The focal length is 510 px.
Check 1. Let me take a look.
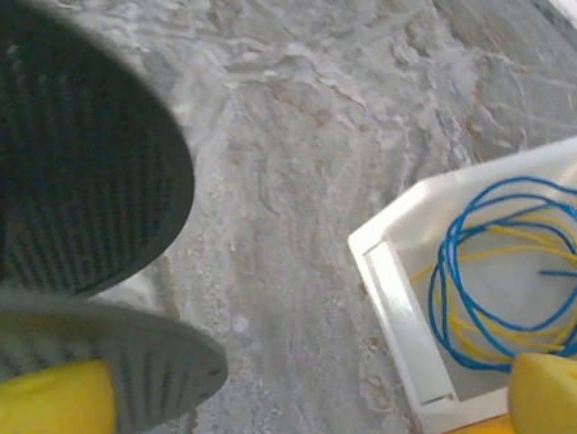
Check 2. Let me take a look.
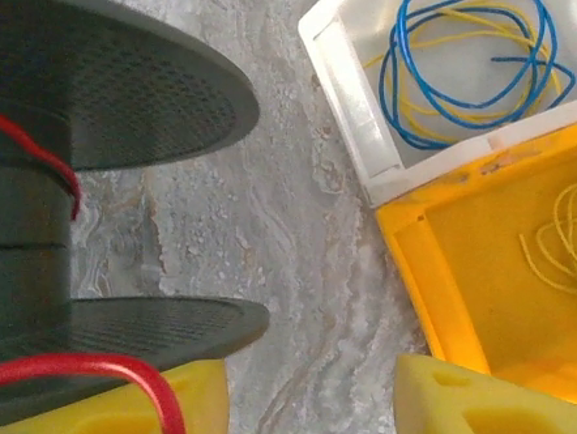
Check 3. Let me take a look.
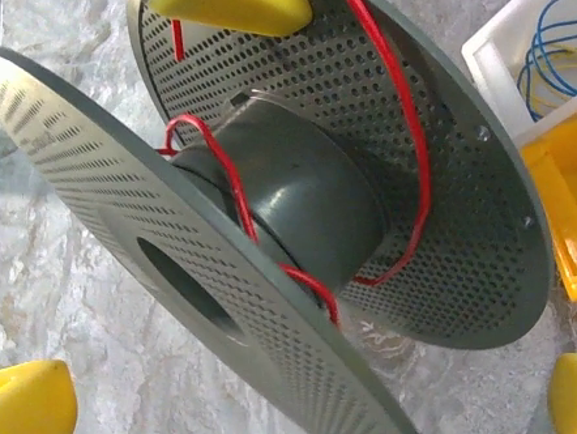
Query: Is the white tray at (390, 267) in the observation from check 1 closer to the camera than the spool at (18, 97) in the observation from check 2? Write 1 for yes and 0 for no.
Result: 0
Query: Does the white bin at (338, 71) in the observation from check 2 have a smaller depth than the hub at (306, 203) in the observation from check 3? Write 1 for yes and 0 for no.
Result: 0
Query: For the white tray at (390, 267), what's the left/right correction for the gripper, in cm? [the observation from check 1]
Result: right: 4.8
